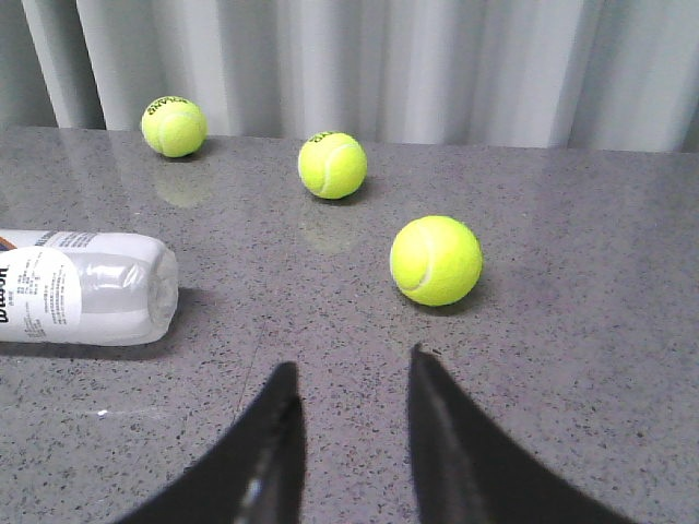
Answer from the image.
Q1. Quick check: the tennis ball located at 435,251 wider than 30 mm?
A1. Yes.

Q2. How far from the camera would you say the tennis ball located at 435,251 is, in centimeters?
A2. 37.0 cm.

